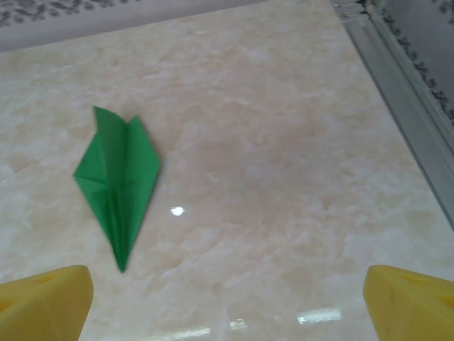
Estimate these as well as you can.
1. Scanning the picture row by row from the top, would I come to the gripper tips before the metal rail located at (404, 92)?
no
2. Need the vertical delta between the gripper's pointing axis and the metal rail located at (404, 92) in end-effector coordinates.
0.006 metres up
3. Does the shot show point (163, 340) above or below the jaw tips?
below
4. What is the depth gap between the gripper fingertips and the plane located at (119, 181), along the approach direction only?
0.225 metres
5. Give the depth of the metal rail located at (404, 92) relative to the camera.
0.387 metres
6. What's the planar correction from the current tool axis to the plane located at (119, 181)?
0.127 metres left, then 0.080 metres down
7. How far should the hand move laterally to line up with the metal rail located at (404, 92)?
0.249 metres right
